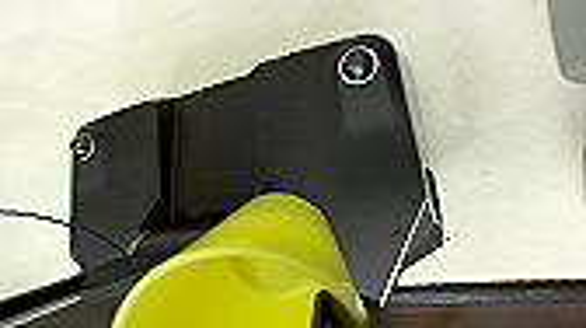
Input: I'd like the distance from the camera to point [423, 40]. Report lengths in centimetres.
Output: Point [423, 40] sits about 67.4 centimetres away.
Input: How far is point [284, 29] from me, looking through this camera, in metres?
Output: 0.795 metres from the camera.
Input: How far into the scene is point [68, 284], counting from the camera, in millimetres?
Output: Point [68, 284] sits about 313 millimetres away.
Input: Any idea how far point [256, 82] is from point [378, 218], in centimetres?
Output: I get 27.5 centimetres.
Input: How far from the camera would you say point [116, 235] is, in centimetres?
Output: It's roughly 56.6 centimetres from the lens.
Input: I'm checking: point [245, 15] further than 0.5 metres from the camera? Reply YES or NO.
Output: YES.
